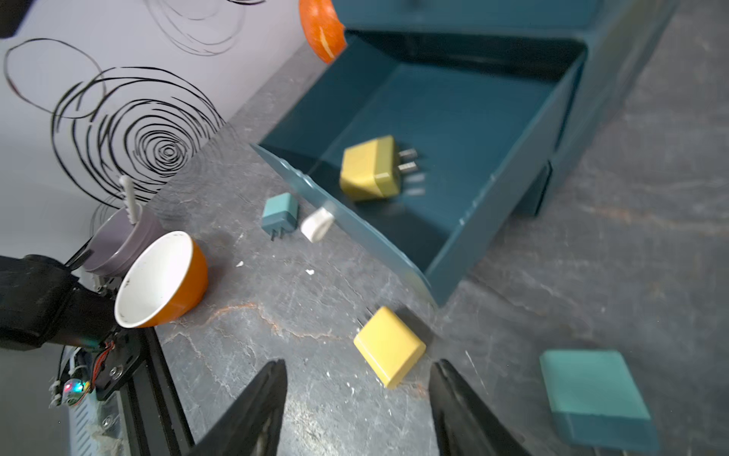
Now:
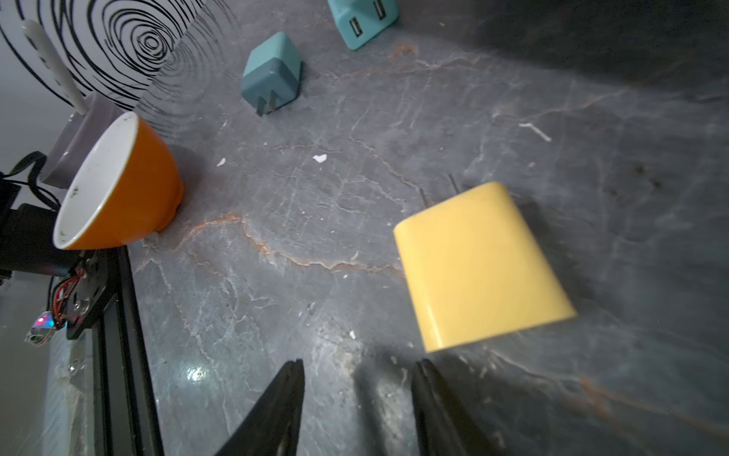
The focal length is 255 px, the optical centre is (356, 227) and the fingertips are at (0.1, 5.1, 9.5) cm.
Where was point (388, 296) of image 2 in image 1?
[346, 352]
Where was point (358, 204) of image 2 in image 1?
[331, 302]
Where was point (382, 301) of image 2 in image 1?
[343, 355]
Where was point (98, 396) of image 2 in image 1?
[134, 442]
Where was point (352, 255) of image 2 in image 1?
[328, 330]
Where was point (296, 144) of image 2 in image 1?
[295, 260]
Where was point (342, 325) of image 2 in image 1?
[323, 370]
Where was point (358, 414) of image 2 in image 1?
[331, 414]
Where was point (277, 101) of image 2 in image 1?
[284, 232]
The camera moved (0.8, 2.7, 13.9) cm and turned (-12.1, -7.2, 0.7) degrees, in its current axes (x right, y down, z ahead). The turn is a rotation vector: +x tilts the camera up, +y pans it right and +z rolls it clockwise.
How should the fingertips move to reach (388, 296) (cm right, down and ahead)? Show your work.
In image 1: (346, 352)
Lens distortion: small
Without the rotation = (346, 352) rotated by (12.1, 7.2, -0.7) degrees = (379, 291)
Parallax in x = 379 - 388 = -9 px, too small to triangulate
Depth by eye: about 11.5 cm
Right of the camera: about 1.4 cm
Down from the camera: about 2.9 cm
Offset = (right, down, depth) - fingertips = (1.4, 2.9, 11.5) - (0.1, 5.1, 9.5) = (1.3, -2.2, 2.0) cm
Would the fingertips close on that exact spot? no
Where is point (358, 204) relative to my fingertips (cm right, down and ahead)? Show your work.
In image 1: (331, 302)
Lens distortion: small, but non-square pixels can throw off triangulation
Depth by eye: about 14.1 cm
Right of the camera = (x - centre x) * depth / focal length = (358 - 356) * 14.1 / 255 = 0.1 cm
Down from the camera = (y - centre y) * depth / focal length = (204 - 227) * 14.1 / 255 = -1.3 cm
Offset = (right, down, depth) - fingertips = (0.1, -1.3, 14.1) - (0.1, 5.1, 9.5) = (0.0, -6.4, 4.6) cm
Would the fingertips close on that exact spot? no
